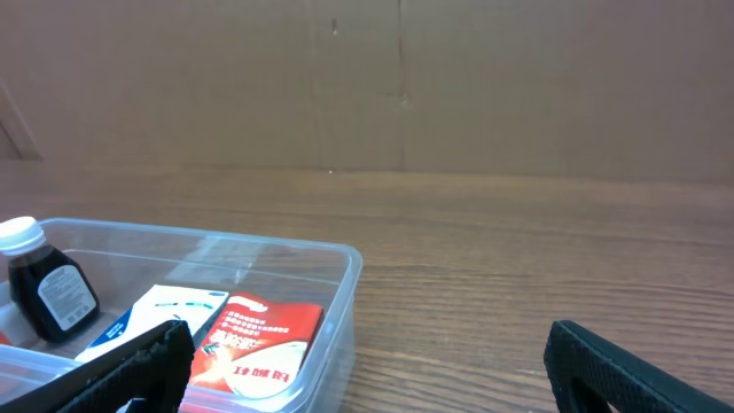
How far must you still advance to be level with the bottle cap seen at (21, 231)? Around 19.3 cm forward.
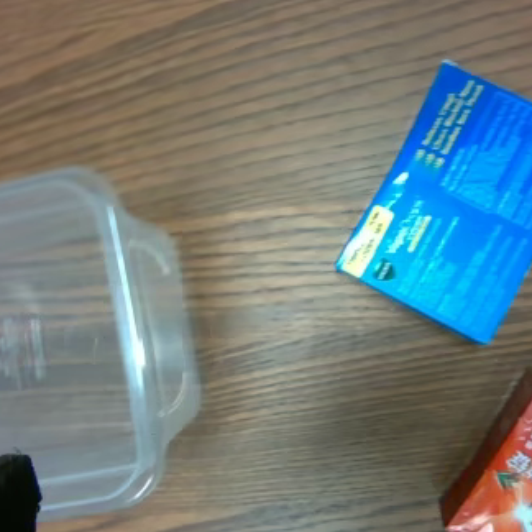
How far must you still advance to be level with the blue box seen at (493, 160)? Around 18.2 cm forward.
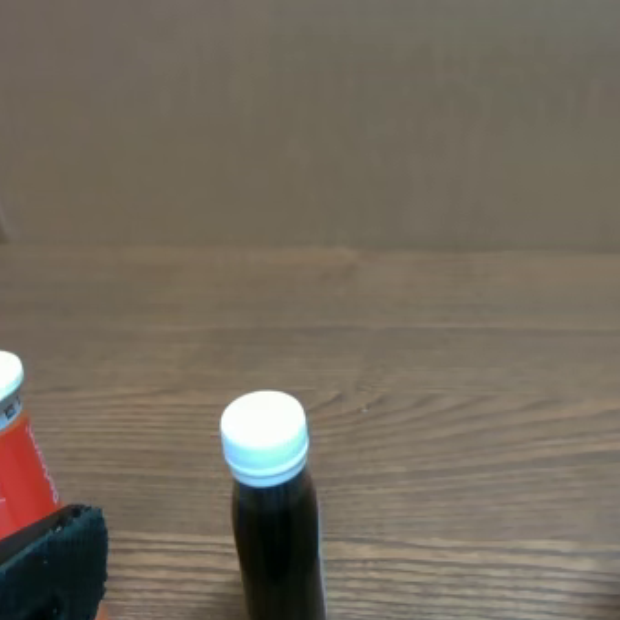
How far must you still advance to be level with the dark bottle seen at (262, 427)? Around 9.7 cm forward.
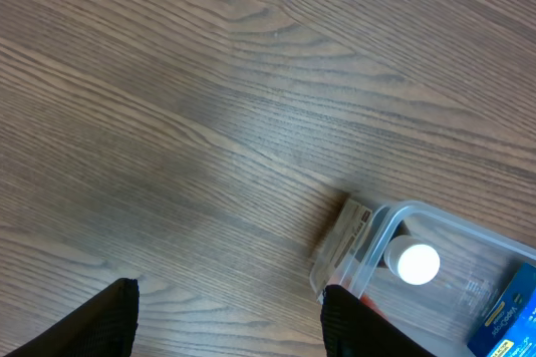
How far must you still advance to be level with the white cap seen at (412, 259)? Around 10.3 cm forward.
